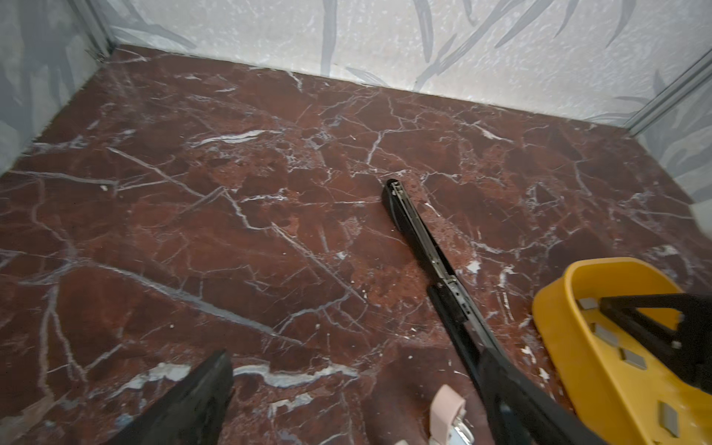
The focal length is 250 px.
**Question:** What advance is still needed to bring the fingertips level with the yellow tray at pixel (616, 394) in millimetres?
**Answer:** 62

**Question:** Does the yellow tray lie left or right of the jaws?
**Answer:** right

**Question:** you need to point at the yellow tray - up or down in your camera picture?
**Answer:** down

